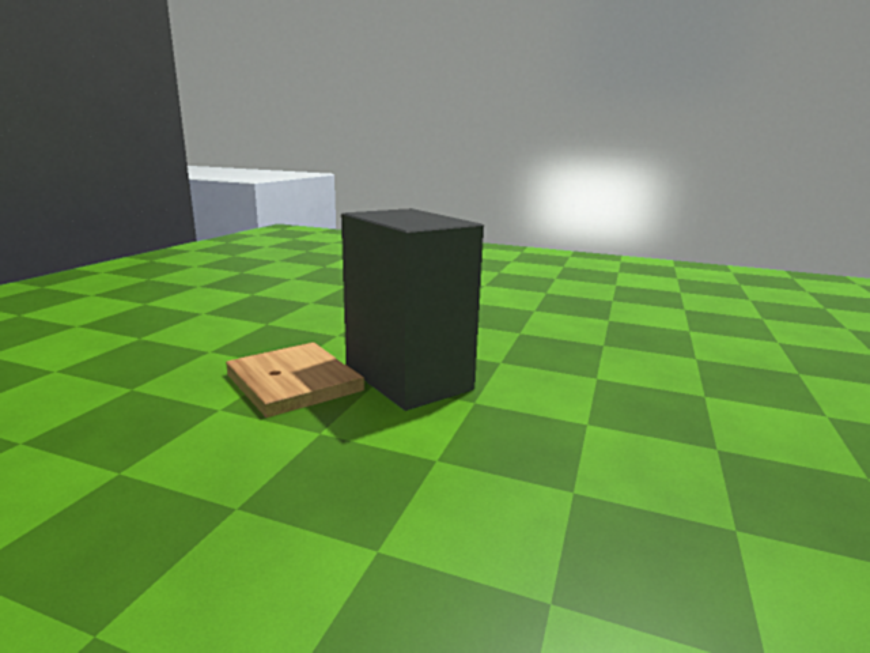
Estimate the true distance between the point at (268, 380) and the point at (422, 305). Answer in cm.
9.3 cm.
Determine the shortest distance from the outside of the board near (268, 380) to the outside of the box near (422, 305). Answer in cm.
0.5 cm.
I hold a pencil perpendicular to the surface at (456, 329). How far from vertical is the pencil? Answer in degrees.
90°.
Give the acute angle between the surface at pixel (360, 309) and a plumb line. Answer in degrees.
0°.
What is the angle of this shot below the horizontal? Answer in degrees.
20°.
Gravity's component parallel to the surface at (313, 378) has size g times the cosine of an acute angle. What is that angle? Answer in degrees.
90°.
